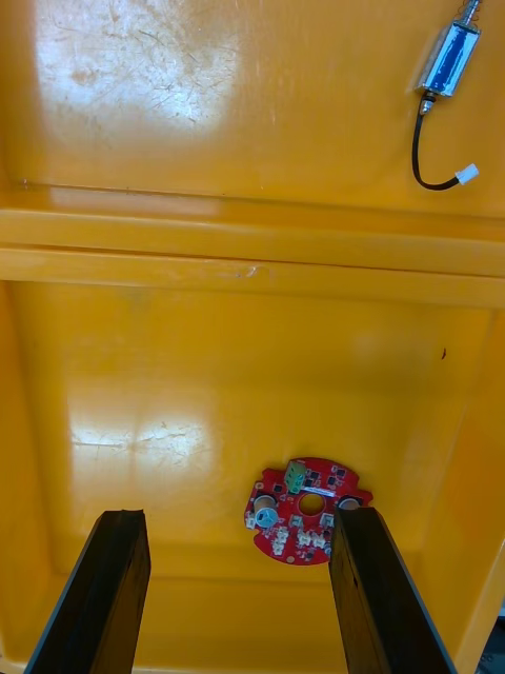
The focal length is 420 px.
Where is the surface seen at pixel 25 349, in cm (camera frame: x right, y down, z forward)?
(-14.0, 1.5, 26.6)

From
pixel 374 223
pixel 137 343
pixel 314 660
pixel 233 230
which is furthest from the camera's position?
pixel 314 660

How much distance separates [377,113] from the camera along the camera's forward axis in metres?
0.22

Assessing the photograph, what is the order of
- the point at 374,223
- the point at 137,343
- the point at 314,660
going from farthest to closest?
the point at 314,660 > the point at 137,343 > the point at 374,223

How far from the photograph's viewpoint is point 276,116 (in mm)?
218

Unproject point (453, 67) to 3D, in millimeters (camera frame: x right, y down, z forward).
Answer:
(102, -124, 196)

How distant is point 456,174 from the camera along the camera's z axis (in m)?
0.23

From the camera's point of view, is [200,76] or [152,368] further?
[152,368]

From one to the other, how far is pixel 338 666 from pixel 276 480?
0.474ft

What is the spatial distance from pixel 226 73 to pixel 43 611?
394 millimetres

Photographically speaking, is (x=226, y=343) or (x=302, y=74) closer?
(x=302, y=74)

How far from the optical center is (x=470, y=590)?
10.51 inches

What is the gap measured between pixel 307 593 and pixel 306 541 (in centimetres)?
7.7

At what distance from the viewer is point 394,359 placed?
270 millimetres

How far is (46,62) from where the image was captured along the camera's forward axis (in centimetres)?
20.8

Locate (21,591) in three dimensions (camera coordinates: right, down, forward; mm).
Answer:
(-162, 194, 299)

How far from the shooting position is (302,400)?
28.0 cm

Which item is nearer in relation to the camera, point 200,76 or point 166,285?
point 166,285

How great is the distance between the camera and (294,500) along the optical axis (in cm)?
30.0

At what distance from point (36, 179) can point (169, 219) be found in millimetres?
106

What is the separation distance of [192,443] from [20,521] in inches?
5.25

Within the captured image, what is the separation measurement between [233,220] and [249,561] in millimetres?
285

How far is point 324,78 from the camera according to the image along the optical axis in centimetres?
21.1
